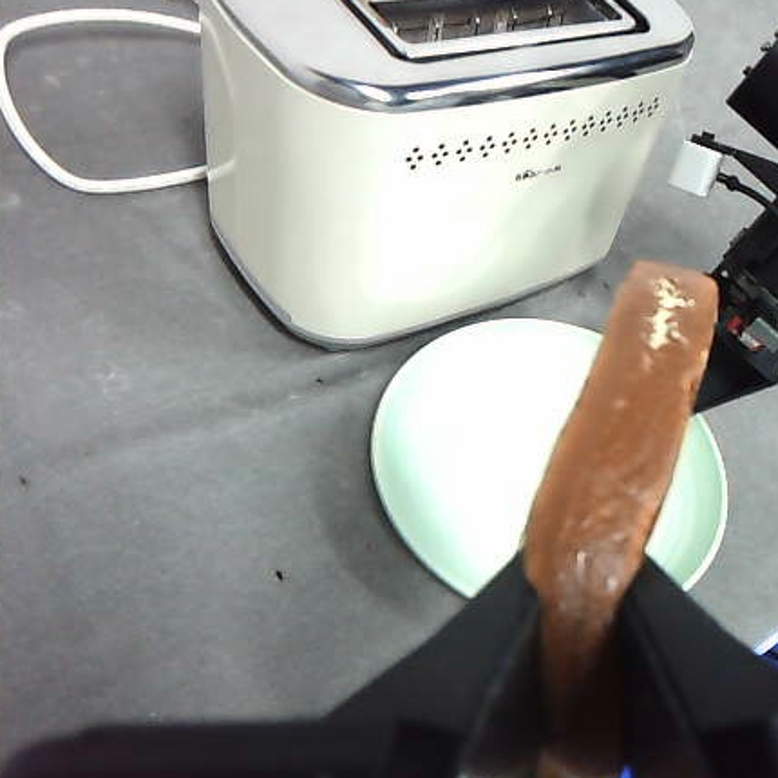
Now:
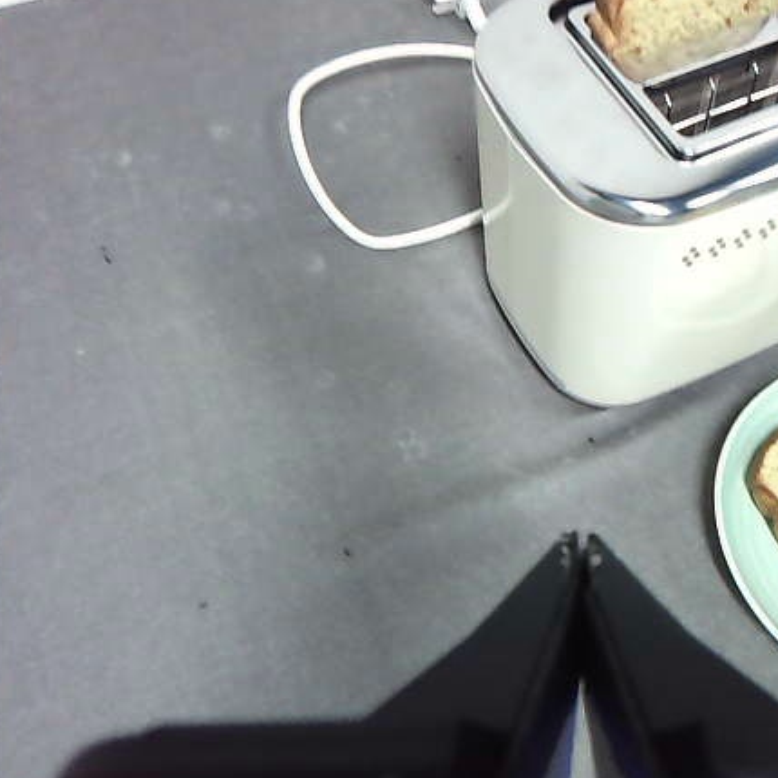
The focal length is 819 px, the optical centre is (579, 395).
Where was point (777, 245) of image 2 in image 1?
[497, 170]
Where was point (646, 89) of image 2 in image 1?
[372, 5]
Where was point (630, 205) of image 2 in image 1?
[354, 87]
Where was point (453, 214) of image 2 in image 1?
[175, 168]
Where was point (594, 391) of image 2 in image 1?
[321, 322]
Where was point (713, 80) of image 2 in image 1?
[438, 21]
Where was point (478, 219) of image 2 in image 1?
[203, 174]
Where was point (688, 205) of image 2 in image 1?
[410, 96]
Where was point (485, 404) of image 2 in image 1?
[203, 343]
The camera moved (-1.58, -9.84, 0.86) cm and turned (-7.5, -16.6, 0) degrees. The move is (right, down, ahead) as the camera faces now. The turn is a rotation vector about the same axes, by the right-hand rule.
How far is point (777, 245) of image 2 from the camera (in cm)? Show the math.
In image 1: (497, 170)
Lens distortion: small
With the camera's turn undone = (497, 170) rotated by (7.5, 16.6, 0) degrees = (739, 45)
Disparity in y = 45 - 245 = -200 px
Pixels from centre = 45 - 395 = -350 px
Depth = (focal length * move down - pixels from centre * move ahead) / disparity = (819 * (-9.84) - (-350) * 0.86) / (-200) = (-8058.96 - (-301)) / (-200) = -7757.96 / (-200) = 38.8 cm
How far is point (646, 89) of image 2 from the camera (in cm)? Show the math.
In image 1: (372, 5)
Lens distortion: small
With the camera's turn undone = (372, 5) rotated by (7.5, 16.6, 0) degrees = (608, -121)
Disparity in y = -121 - 89 = -210 px
Pixels from centre = -121 - 395 = -516 px
Depth = (focal length * move down - pixels from centre * move ahead) / disparity = (819 * (-9.84) - (-516) * 0.86) / (-210) = (-8058.96 - (-443.76)) / (-210) = -7615.2 / (-210) = 36.3 cm
